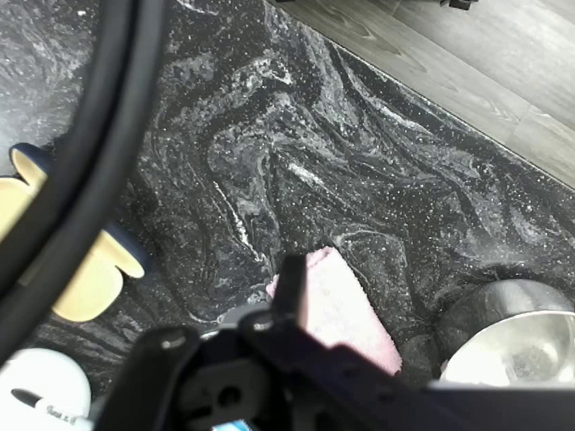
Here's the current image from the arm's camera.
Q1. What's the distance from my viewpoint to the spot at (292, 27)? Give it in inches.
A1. 17.1 inches

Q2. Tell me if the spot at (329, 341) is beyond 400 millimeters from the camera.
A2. yes

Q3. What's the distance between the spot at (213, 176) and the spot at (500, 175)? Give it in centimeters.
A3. 26.9 centimeters

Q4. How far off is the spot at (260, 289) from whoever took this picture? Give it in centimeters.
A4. 51.2 centimeters

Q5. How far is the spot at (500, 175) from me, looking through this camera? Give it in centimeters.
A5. 45.2 centimeters

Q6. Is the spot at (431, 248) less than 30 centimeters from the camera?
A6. no

